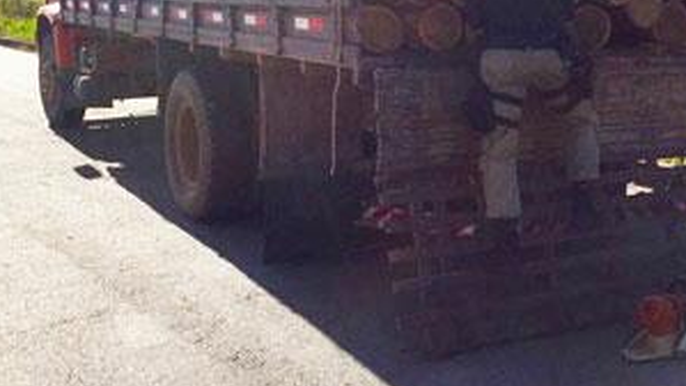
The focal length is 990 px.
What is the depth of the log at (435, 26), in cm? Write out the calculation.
Endpoints: (438, 0), (438, 53)
True size ≈ 25.3 cm
Apparent size = 53 − 0 = 53 px
Distance from the camera = focal length × true size / apparent size = 990 × 25.3 / 53 = 472.6 cm
